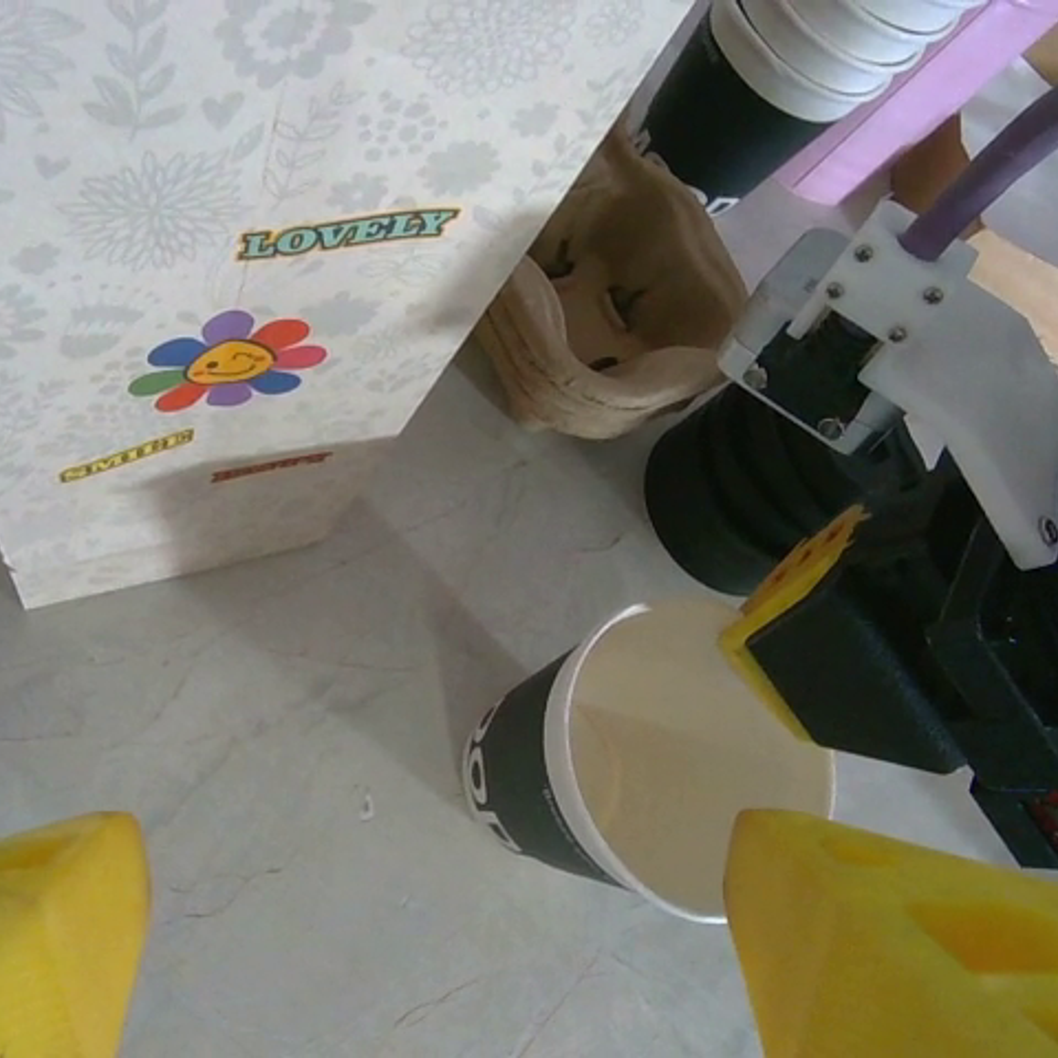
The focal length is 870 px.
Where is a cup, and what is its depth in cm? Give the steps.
Location: (732, 111)
Edges: (671, 72), (794, 152)
Size in the image = sqrt((794 - 671)^2 + (152 - 72)^2) = 147 px
Actual size ≈ 6.9 cm
Depth = focal length * actual size / size in the image = 870 * 6.9 / 147 = 40.8 cm
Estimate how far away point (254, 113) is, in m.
0.12
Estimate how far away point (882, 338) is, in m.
0.17
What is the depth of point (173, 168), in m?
0.12
